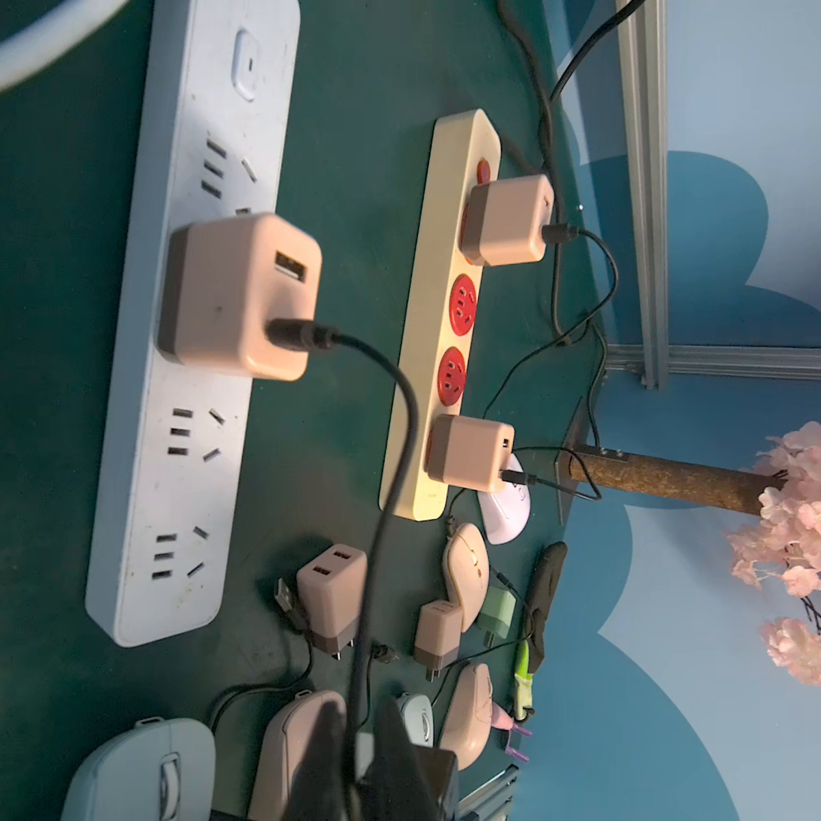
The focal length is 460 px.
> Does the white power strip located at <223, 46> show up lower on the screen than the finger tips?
No.
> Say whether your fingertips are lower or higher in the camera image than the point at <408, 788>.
The fingertips are higher in the camera image.
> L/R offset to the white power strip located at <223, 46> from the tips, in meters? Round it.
About 0.04 m left, I think.
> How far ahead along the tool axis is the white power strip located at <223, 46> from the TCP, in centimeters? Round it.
13 cm.
